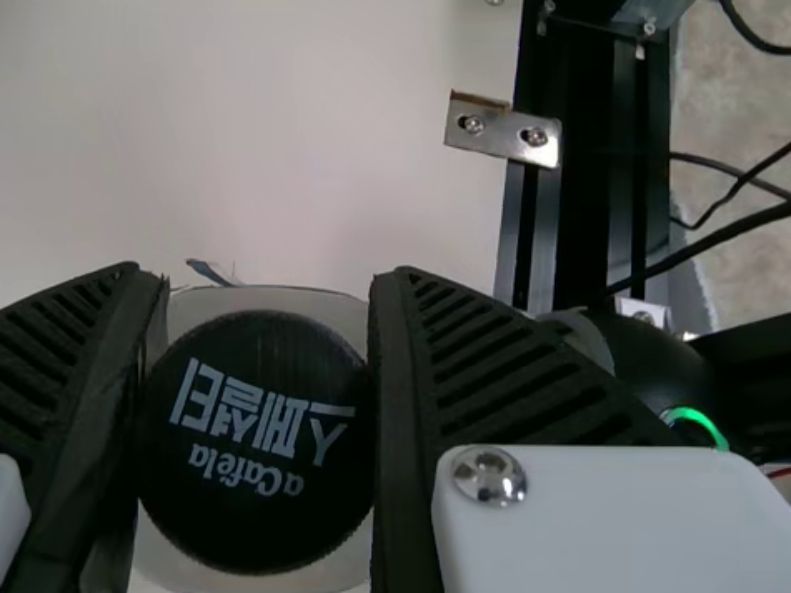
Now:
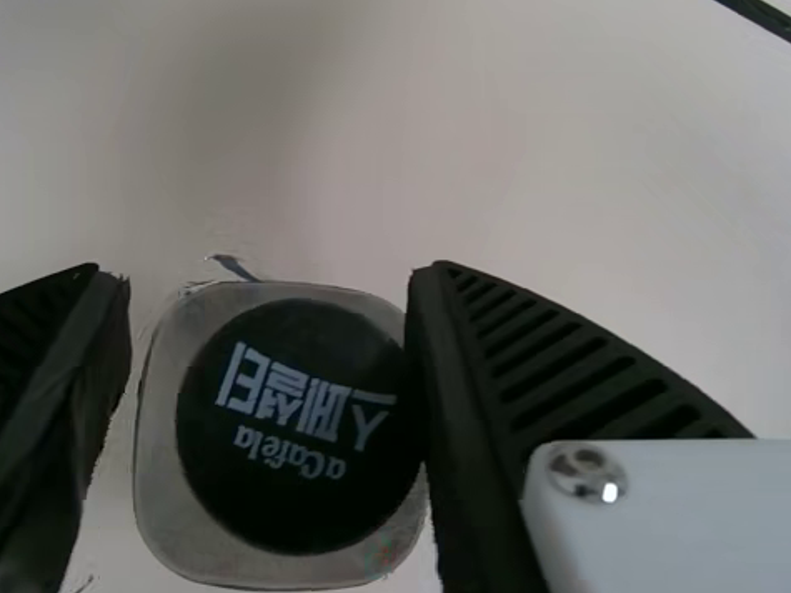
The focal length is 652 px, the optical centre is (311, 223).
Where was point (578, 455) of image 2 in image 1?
on the gripper
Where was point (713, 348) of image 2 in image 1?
[365, 11]
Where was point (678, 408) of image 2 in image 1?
on the gripper
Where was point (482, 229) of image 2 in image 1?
out of view
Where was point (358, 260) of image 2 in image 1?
[102, 27]
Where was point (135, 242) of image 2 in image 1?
out of view
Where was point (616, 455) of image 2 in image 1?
on the gripper
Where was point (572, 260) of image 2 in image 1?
out of view
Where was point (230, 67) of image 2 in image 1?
out of view
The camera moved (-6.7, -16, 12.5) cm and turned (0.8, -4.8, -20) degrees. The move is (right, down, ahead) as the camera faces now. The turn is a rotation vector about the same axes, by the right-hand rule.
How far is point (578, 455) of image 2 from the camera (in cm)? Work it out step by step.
Same point in image 1: it moves with the camera, so can't triangulate
Estimated depth ~ 6.9 cm
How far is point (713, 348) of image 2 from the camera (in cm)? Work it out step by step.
Same point in image 1: (365, 11)
Lens distortion: small
With the camera's turn undone = (365, 11) rotated by (-0.8, 4.8, 20) degrees = (488, 59)
Disparity in y = 59 - 348 = -289 px
Pixels from centre = 59 - 223 = -164 px
Depth = (focal length * move down - pixels from centre * move ahead) / disparity = (652 * (-16) - (-164) * 12.5) / (-289) = (-10432 - (-2050)) / (-289) = -8382 / (-289) = 29.0 cm
